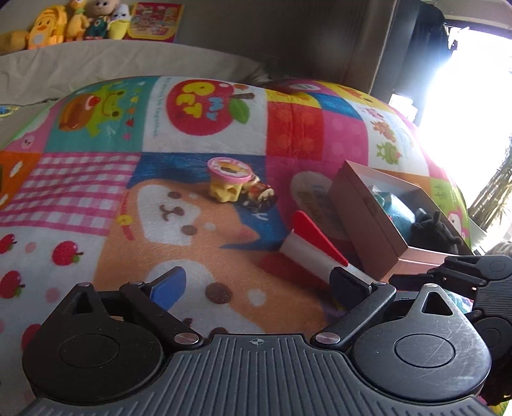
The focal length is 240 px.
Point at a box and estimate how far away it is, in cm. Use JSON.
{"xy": [384, 253], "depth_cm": 23.6}
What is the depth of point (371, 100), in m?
0.554
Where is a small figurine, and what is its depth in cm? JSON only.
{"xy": [120, 29], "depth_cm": 73.8}
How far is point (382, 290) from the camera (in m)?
0.087
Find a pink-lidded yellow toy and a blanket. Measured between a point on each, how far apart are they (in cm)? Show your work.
Pink-lidded yellow toy: at (230, 173), depth ~ 27.4 cm
Blanket: at (96, 176), depth ~ 26.9 cm
Difference across the image ~ 18.6 cm
Depth difference = 27.4 - 26.9 = 0.5 cm
Distance = sqrt(difference across the image**2 + depth difference**2) = sqrt(18.6**2 + 0.5**2) = 18.6 cm
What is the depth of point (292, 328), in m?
0.179
